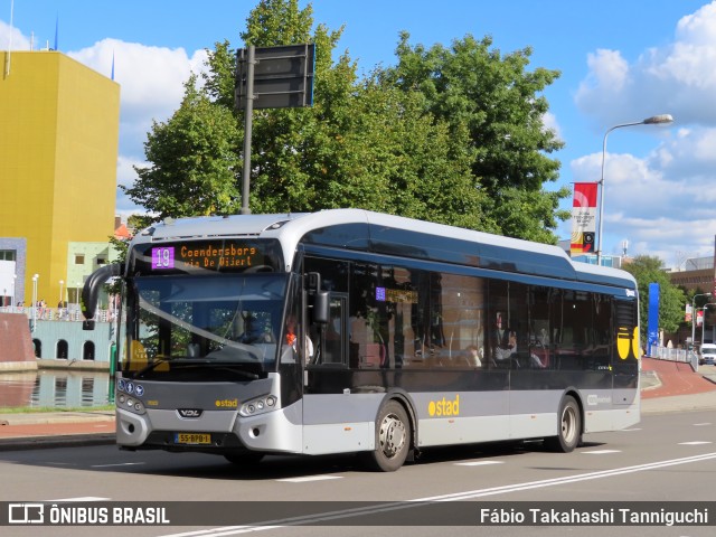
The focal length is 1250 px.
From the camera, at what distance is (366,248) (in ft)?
52.6

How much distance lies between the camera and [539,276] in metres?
20.6

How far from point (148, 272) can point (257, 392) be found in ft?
7.00

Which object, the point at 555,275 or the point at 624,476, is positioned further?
the point at 555,275

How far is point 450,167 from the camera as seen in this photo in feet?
159

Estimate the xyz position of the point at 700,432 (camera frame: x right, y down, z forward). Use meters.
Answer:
(8.02, 3.83, 29.12)

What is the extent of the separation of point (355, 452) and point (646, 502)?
4040 mm

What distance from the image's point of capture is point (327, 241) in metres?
15.3

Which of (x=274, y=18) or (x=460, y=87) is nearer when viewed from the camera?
(x=274, y=18)

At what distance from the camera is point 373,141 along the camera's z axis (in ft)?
131

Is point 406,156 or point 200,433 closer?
point 200,433

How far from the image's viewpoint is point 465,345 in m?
18.1

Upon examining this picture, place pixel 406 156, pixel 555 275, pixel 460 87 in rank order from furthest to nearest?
pixel 460 87 → pixel 406 156 → pixel 555 275

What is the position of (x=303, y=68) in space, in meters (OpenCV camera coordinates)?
(-1.01, -3.71, 23.12)

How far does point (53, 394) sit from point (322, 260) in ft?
117

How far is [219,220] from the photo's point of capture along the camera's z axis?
50.5 ft

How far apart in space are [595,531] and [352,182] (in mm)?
26529

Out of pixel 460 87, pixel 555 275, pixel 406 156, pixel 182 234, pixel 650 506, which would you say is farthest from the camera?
pixel 460 87

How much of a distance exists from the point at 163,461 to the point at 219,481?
3.48 meters

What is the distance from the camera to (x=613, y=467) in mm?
18031

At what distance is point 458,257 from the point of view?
18.1 metres

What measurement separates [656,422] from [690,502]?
852 inches

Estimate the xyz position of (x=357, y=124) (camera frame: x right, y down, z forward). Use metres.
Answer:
(-0.02, -4.42, 38.25)
